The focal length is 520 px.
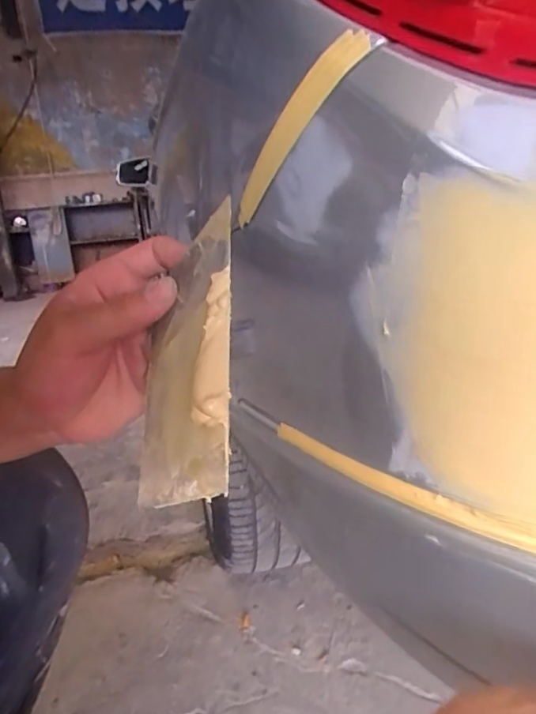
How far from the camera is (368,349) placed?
304 millimetres

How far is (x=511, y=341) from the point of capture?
0.744ft

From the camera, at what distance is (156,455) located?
25.5 centimetres

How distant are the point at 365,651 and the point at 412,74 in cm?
78.2

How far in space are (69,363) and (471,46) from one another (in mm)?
246

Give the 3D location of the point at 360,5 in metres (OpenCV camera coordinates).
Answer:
(0.048, -0.184, 0.272)

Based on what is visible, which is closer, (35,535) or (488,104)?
(488,104)

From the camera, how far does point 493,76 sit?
0.758 ft

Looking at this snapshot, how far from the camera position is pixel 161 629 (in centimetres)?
88.0

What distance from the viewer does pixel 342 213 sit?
0.295m

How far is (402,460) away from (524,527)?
0.243 ft

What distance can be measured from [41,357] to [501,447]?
0.770 ft

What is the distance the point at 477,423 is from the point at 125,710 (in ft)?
2.406

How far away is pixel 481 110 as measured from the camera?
0.228 meters

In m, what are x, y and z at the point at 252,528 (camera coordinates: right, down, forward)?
(-0.023, 0.262, 0.791)

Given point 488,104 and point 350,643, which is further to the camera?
point 350,643

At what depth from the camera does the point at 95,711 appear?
732mm

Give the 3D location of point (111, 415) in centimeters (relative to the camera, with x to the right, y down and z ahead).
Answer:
(-9.6, 3.6, 31.8)

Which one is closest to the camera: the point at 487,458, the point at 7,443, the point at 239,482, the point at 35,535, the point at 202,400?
the point at 202,400

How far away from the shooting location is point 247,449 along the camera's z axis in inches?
27.18

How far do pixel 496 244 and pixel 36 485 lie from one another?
1.301ft

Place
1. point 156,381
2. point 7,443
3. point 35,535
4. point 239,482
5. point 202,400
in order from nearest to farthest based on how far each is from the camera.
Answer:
point 202,400, point 156,381, point 7,443, point 35,535, point 239,482

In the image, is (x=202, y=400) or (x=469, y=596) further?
(x=469, y=596)
